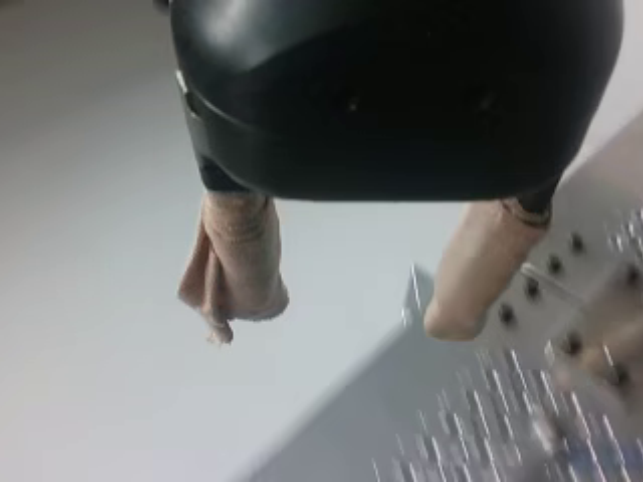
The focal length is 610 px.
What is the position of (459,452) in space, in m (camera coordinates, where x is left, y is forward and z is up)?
(-0.074, 0.326, -0.114)

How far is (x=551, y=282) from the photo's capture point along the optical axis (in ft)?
1.35

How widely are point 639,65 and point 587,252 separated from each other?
0.29 metres

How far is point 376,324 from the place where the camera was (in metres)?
0.43

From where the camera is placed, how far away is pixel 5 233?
47.0cm

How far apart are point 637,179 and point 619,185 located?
1.8 cm

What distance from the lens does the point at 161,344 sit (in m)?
0.40

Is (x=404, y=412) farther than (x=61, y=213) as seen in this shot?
No

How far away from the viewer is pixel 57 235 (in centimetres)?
47.3

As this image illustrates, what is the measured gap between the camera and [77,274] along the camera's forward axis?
1.454 feet

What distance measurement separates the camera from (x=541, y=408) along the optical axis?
34.5cm

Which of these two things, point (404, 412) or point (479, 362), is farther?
point (479, 362)

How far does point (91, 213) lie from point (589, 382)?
0.38 metres

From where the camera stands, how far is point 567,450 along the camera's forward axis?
328 mm

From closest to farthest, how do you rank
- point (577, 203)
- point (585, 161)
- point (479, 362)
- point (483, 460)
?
point (483, 460)
point (479, 362)
point (577, 203)
point (585, 161)

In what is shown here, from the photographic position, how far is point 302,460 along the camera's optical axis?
319 millimetres

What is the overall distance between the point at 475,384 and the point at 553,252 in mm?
131

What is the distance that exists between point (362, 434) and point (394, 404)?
0.088 ft

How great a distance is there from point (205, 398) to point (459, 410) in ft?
0.50

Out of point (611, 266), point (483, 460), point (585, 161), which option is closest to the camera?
point (483, 460)

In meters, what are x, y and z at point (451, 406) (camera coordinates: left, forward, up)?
(-0.074, 0.344, -0.094)

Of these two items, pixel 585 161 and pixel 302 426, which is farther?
pixel 585 161

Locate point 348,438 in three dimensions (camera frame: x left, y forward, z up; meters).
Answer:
(-0.015, 0.329, -0.108)
